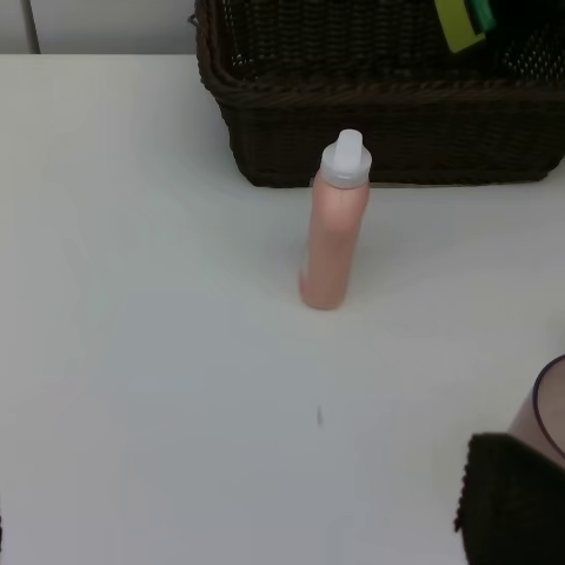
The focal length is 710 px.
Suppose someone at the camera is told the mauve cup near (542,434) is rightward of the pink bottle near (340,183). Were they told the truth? yes
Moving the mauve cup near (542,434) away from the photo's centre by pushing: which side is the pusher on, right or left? left
